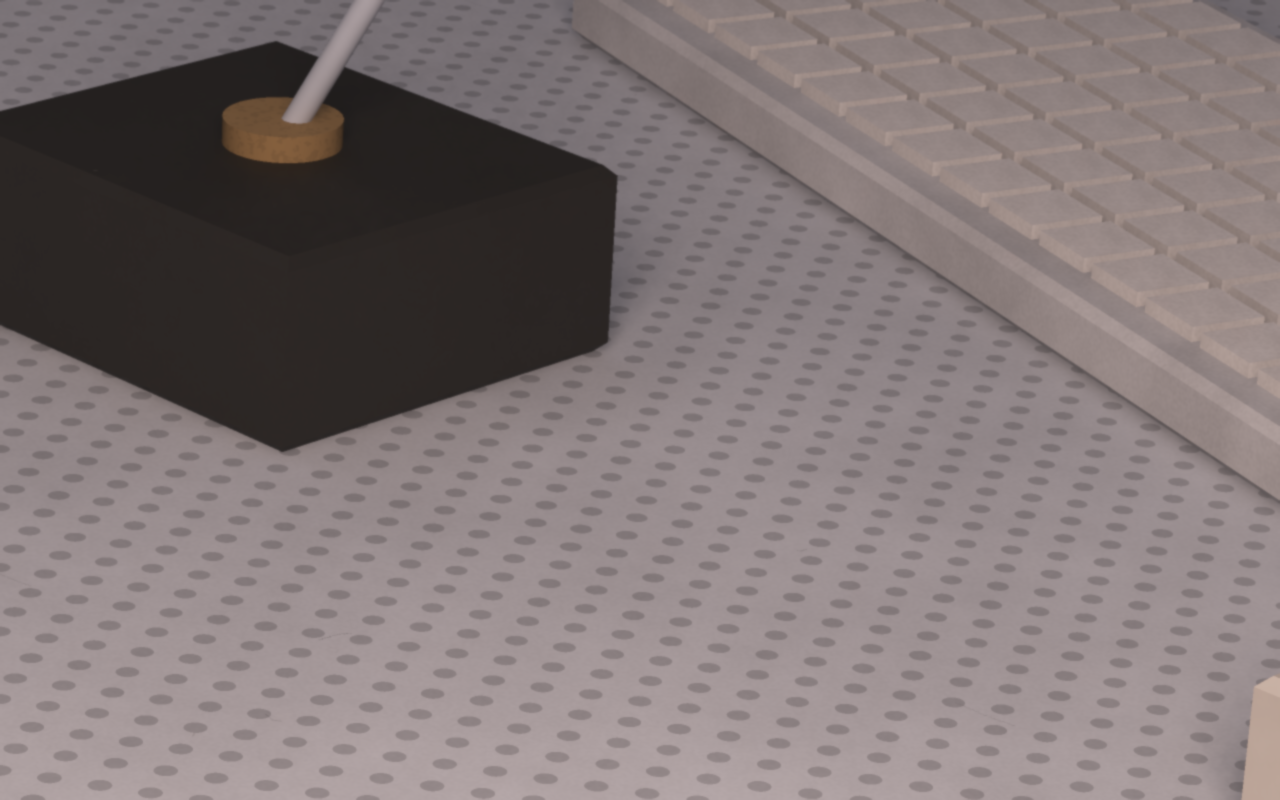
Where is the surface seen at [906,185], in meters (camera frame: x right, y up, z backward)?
(0.053, 0.043, -1.063)

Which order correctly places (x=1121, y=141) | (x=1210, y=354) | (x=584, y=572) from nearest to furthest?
(x=584, y=572)
(x=1210, y=354)
(x=1121, y=141)

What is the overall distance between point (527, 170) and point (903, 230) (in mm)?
104

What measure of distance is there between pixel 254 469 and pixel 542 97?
0.217 metres

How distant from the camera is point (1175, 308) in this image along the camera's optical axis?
3.277 ft

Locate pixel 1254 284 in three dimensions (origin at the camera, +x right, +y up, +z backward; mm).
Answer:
(116, 22, -1013)

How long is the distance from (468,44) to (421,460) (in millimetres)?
237

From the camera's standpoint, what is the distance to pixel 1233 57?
1142 millimetres

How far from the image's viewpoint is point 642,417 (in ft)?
3.213

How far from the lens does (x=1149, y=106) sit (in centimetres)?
110.8

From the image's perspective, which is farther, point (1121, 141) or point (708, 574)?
point (1121, 141)

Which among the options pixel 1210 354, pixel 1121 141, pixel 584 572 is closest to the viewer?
pixel 584 572

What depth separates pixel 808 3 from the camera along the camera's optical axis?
1.159 meters

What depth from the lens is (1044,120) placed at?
1101 mm

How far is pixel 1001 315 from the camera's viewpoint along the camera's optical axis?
3.392 feet

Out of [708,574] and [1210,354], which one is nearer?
[708,574]

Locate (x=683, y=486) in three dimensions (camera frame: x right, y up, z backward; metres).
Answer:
(0.008, -0.015, -0.950)

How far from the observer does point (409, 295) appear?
96.3 centimetres

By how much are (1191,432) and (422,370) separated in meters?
0.141

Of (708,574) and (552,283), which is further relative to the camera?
(552,283)

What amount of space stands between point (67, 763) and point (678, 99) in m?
0.345

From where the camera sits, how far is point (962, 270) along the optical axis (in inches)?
41.10

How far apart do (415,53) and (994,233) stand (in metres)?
0.178
